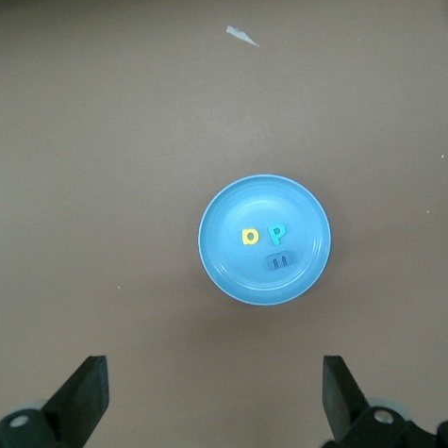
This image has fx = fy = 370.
Give the along-axis distance from the fingertip plane to the blue plate at (265, 231).
Options: 40.1 centimetres | 25.2 centimetres

40.1 centimetres

am i left of the blue plate at (265, 231)
Options: Yes | No

Yes

From the wrist camera's point of view, how high or low is the blue plate at (265, 231) relative to the gripper's aim?

1.8 centimetres up.

